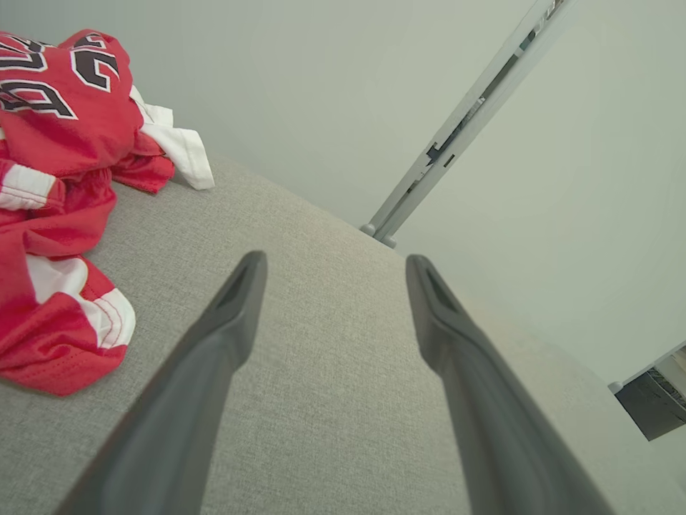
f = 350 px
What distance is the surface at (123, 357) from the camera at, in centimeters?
Approx. 19 cm

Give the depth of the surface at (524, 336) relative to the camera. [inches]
Approx. 23 in

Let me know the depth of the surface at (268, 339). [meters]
Approx. 0.27 m

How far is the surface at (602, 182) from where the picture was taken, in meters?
Approx. 0.88 m

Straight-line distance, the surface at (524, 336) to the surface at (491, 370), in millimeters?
Approx. 594 mm

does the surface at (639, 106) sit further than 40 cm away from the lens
Yes

